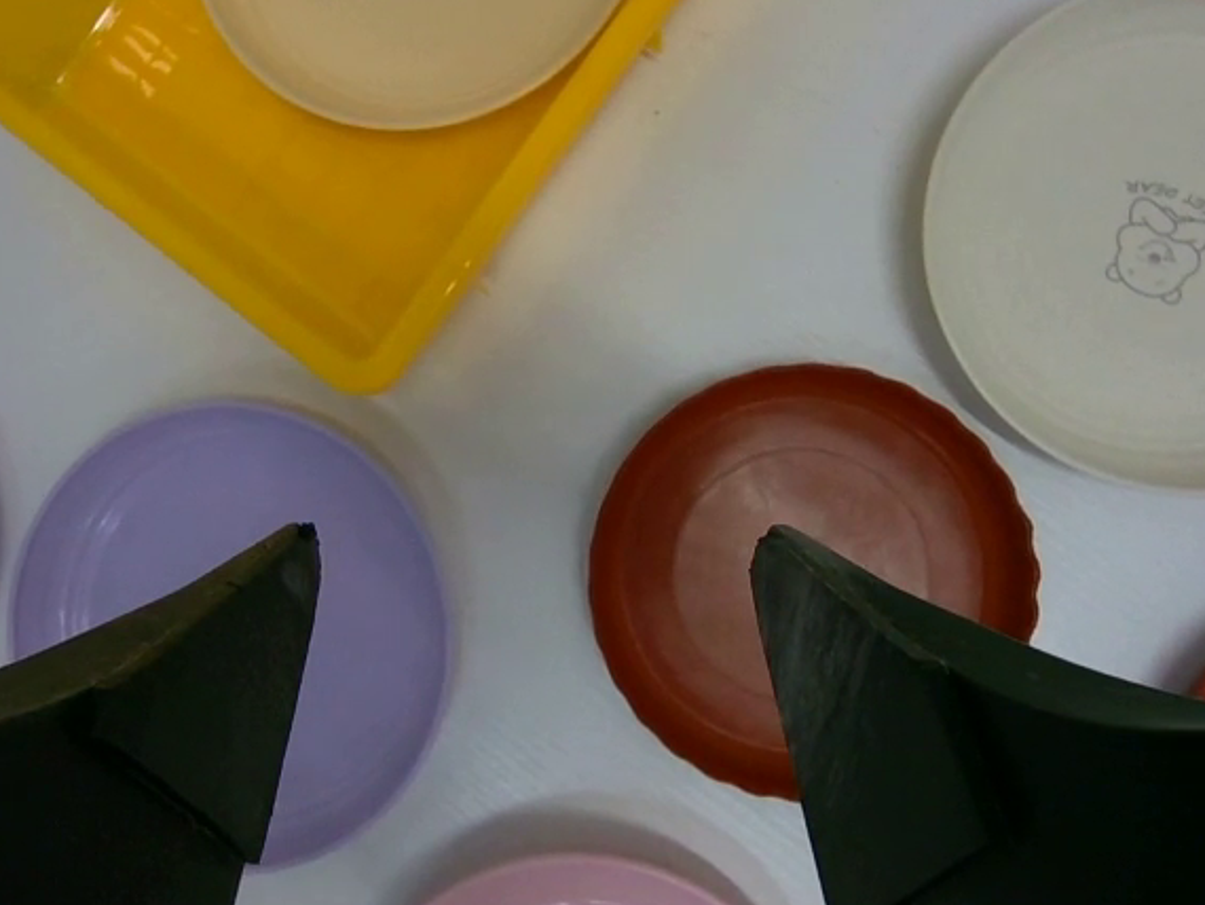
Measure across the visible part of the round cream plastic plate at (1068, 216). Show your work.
True size ≈ 17.7 cm
Edge pixels: (1067, 7), (1067, 459)
Size in pixels = 459 - 7 = 452 px
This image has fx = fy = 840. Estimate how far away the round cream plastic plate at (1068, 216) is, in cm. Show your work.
Depth = focal length × true size / size in pixels = 840 × 17.7 / 452 = 32.9 cm
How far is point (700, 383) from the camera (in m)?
0.351
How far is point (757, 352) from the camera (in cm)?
34.9
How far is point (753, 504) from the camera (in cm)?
34.6
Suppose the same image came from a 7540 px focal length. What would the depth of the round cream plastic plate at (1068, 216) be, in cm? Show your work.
Depth = focal length × true size / size in pixels = 7540 × 17.7 / 452 = 295.3 cm
